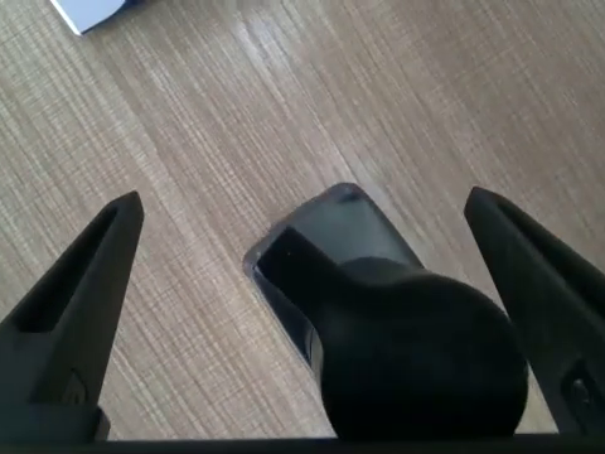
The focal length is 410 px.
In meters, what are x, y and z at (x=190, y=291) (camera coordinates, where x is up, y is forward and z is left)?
(-0.031, 0.190, 0.052)

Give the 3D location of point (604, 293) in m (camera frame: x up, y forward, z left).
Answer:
(-0.013, 0.086, -0.060)

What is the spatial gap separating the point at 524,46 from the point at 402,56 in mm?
59

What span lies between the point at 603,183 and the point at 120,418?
0.838ft

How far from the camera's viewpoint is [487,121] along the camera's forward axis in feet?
0.66

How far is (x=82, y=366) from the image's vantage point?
8.0 cm

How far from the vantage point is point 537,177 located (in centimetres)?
20.4

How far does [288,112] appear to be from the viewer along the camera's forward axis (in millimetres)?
194

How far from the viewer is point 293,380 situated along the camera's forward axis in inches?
7.67

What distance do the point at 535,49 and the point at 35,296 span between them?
0.23m

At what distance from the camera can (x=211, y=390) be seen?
0.19 m

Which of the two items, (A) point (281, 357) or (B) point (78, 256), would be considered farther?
(A) point (281, 357)

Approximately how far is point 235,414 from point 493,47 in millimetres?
213

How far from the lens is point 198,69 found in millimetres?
190

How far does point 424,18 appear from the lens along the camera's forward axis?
0.20 meters
